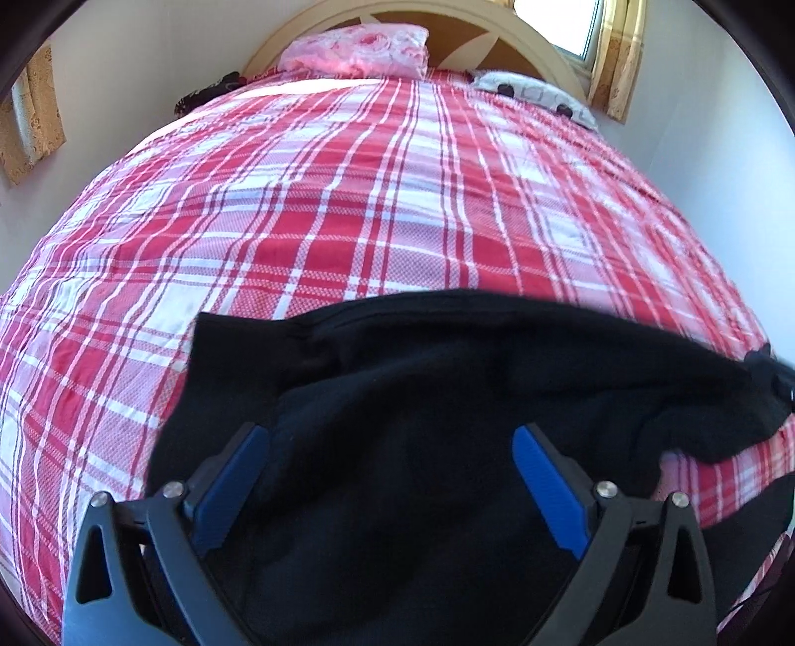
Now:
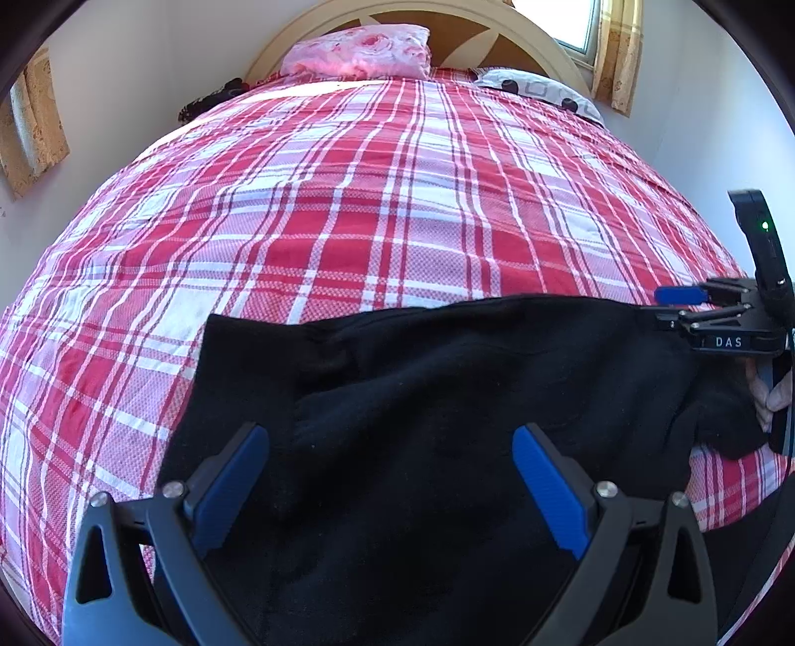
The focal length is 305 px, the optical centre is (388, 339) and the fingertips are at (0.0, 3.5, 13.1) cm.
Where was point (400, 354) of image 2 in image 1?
[377, 352]
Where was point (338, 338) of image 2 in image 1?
[320, 335]
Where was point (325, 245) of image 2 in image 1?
[311, 246]
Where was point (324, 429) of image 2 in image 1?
[306, 423]
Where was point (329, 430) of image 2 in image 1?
[311, 424]
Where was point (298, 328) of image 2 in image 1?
[283, 325]
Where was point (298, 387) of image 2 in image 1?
[282, 382]
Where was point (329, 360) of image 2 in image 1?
[310, 356]
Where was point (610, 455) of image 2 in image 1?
[587, 455]
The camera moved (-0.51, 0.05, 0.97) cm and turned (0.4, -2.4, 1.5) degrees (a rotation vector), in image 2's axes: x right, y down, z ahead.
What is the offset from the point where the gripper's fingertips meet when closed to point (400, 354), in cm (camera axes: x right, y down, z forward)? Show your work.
Match in image 1: (377, 352)
Lens distortion: small
Corrected for the turn = (377, 352) rotated by (-0.4, 2.4, -1.5) degrees = (390, 354)
Shift in x = 390 − 400 = -10 px
Pixels from centre = 390 − 388 = 2 px
Depth = (focal length × move right − pixels from centre × move ahead) ÷ shift = (305 × (-0.51) − 2 × 0.97) ÷ (-10) = (-155.55 − 1.94) ÷ (-10) = -157.49 ÷ (-10) = 15.7 cm
Right of the camera = (x − centre x) × depth ÷ focal length = (400 − 388) × 15.7 ÷ 305 = 0.6 cm
Down from the camera = (y − centre y) × depth ÷ focal length = (354 − 339) × 15.7 ÷ 305 = 0.8 cm
Offset = (right, down, depth) − fingertips = (0.6, 0.8, 15.7) − (0.0, 3.5, 13.1) = (0.6, -2.7, 2.6) cm
If I closed now, would that point be between the fingertips? no
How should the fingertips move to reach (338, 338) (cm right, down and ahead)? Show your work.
Match in image 1: (320, 335)
Lens distortion: small
Corrected for the turn = (320, 335) rotated by (-0.4, 2.4, -1.5) degrees = (333, 339)
Shift in x = 333 − 338 = -5 px, too small to triangulate
Estimated depth ≈ 15.5 cm
Right of the camera = (x − centre x) × depth ÷ focal length = (338 − 388) × 15.5 ÷ 305 = -2.5 cm
Down from the camera = (y − centre y) × depth ÷ focal length = (338 − 339) × 15.5 ÷ 305 = -0.1 cm
Offset = (right, down, depth) − fingertips = (-2.5, -0.1, 15.5) − (0.0, 3.5, 13.1) = (-2.5, -3.6, 2.4) cm
If I closed now, would that point be between the fingertips? no
